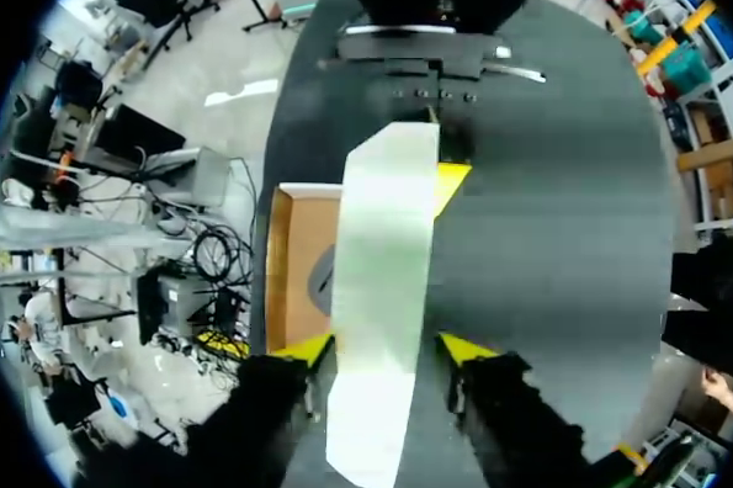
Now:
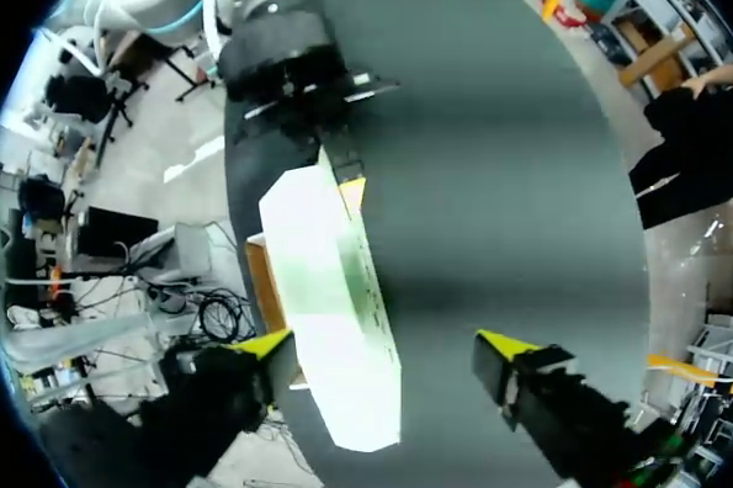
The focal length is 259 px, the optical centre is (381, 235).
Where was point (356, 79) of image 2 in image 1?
[499, 50]
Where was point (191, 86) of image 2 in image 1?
[262, 20]
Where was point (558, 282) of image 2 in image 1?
[582, 343]
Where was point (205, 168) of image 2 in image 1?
[249, 104]
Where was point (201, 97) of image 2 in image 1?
[268, 34]
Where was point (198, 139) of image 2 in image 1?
[252, 74]
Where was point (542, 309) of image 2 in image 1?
[558, 365]
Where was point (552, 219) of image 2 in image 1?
[599, 279]
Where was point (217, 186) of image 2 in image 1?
[256, 124]
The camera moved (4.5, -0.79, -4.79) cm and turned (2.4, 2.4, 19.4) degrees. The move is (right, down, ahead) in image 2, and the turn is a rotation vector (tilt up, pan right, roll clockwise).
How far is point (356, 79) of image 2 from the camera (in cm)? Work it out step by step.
Match in image 1: (499, 50)
Lens distortion: too large to triangulate
Estimated depth ≈ 17.2 cm
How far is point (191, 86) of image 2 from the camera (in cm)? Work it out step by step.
Match in image 1: (262, 20)
Lens distortion: too large to triangulate
Estimated depth ≈ 121.7 cm
